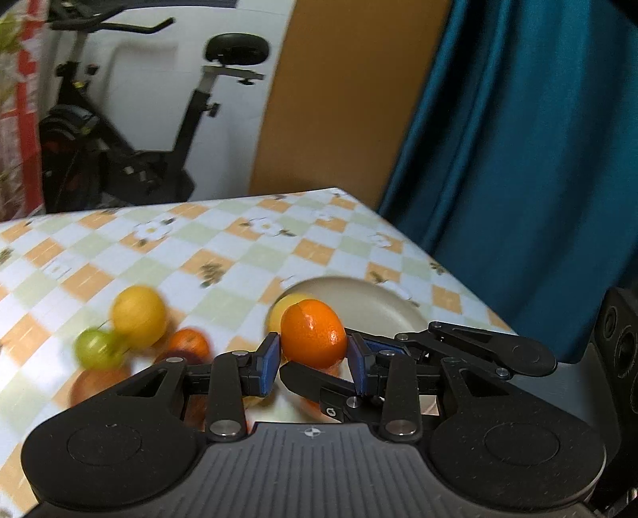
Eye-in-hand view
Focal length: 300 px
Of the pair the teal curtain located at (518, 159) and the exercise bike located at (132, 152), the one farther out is the exercise bike.
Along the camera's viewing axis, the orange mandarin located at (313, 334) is 14.7 cm out.
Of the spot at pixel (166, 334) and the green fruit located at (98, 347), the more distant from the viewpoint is the spot at pixel (166, 334).
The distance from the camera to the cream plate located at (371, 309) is 35.4 cm.
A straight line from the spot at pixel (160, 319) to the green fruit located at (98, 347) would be 6.4 cm long.
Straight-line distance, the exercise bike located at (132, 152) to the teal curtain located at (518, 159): 98.9 cm.
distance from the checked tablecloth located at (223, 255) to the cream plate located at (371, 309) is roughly 20.2 cm
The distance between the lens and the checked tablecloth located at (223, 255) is 38.2 cm.
